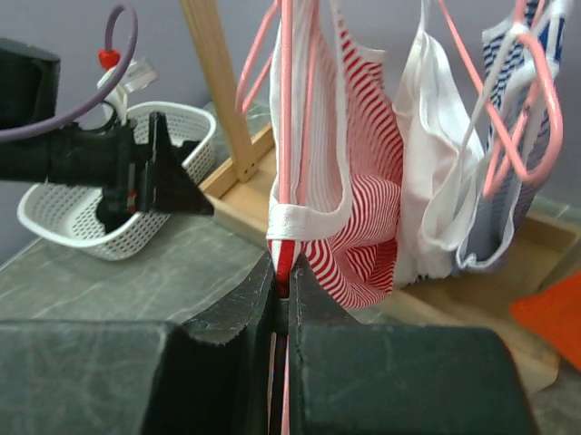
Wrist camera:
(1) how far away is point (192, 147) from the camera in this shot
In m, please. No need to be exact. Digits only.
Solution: 0.73
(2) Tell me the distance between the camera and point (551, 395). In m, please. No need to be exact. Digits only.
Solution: 0.42
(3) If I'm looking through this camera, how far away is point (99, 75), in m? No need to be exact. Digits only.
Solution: 0.70
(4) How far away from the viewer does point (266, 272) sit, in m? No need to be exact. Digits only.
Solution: 0.12
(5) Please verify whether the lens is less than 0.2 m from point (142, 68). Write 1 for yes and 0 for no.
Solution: 0
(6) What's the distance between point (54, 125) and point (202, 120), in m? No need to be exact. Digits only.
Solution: 0.46
